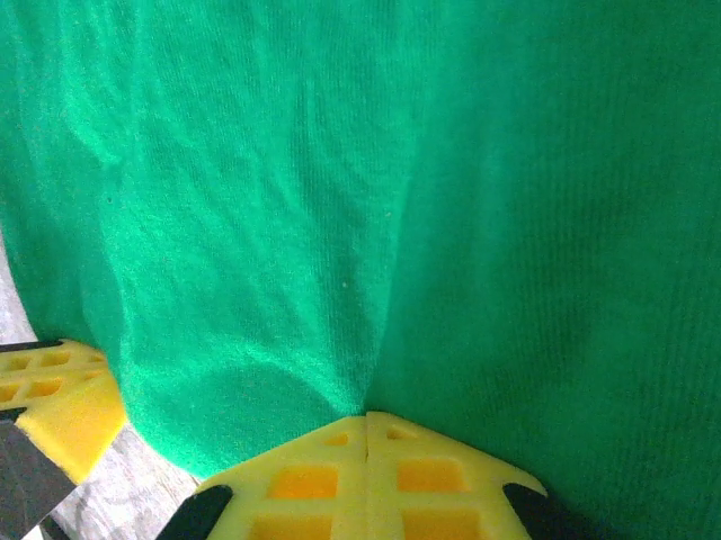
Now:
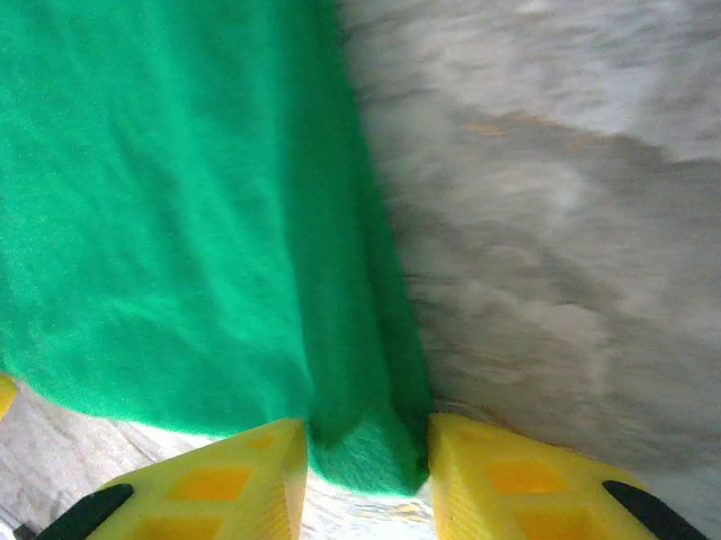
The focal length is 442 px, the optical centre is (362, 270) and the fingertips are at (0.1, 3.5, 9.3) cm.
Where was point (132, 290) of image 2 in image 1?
[275, 339]
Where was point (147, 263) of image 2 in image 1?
[302, 313]
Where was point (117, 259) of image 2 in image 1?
[262, 299]
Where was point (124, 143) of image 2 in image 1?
[304, 163]
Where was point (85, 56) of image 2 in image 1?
[277, 48]
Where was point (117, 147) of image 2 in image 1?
[293, 167]
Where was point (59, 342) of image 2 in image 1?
[150, 376]
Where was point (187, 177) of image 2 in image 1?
[388, 218]
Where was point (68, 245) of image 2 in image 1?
[184, 270]
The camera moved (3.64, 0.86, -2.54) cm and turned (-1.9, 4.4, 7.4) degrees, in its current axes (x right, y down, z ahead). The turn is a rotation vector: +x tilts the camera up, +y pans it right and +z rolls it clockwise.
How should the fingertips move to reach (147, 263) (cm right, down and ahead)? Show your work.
In image 1: (302, 313)
Lens distortion: small
With the camera's turn undone = (302, 313) rotated by (1.9, -4.4, -7.4) degrees = (273, 308)
Disparity in x = 273 − 147 = 126 px
Pixels from centre = 273 − 362 = -89 px
Depth = (focal length × move right − pixels from centre × move ahead) ÷ disparity = (442 × 3.64 − (-89) × (-2.54)) ÷ 126 = (1608.88 − 226.06) ÷ 126 = 1382.82 ÷ 126 = 11.0 cm
Right of the camera = (x − centre x) × depth ÷ focal length = (147 − 362) × 11.0 ÷ 442 = -5.4 cm
Down from the camera = (y − centre y) × depth ÷ focal length = (263 − 270) × 11.0 ÷ 442 = -0.2 cm
From the fingertips = (right, down, depth) − fingertips = (-5.4, -0.2, 11.0) − (0.1, 3.5, 9.3) = (-5.5, -3.7, 1.7) cm
Would closing now pinch that exact spot? no
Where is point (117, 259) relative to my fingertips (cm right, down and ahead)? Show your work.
In image 1: (262, 299)
Lens distortion: small
With the camera's turn undone = (262, 299) rotated by (1.9, -4.4, -7.4) degrees = (230, 300)
Disparity in x = 230 − 117 = 113 px
Pixels from centre = 230 − 362 = -132 px
Depth = (focal length × move right − pixels from centre × move ahead) ÷ disparity = (442 × 3.64 − (-132) × (-2.54)) ÷ 113 = (1608.88 − 335.28) ÷ 113 = 1273.6 ÷ 113 = 11.3 cm
Right of the camera = (x − centre x) × depth ÷ focal length = (117 − 362) × 11.3 ÷ 442 = -6.3 cm
Down from the camera = (y − centre y) × depth ÷ focal length = (259 − 270) × 11.3 ÷ 442 = -0.3 cm
From the fingertips = (right, down, depth) − fingertips = (-6.3, -0.3, 11.3) − (0.1, 3.5, 9.3) = (-6.4, -3.8, 2.0) cm
Would closing now pinch that exact spot? no
